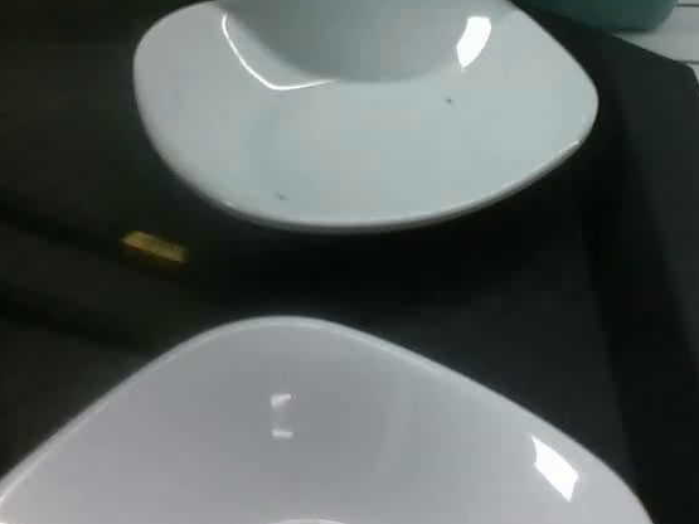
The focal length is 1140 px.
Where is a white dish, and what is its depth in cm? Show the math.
Position in the image: (365, 97)
Endpoints: (155, 148), (570, 56)
Apparent size = √((570 - 155)² + (148 - 56)²) = 425 px
Actual size ≈ 13.0 cm
Depth = focal length · actual size / apparent size = 1140 · 13.0 / 425 = 34.9 cm
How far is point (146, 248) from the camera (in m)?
0.319
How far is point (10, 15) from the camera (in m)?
0.398
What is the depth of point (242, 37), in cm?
37.3
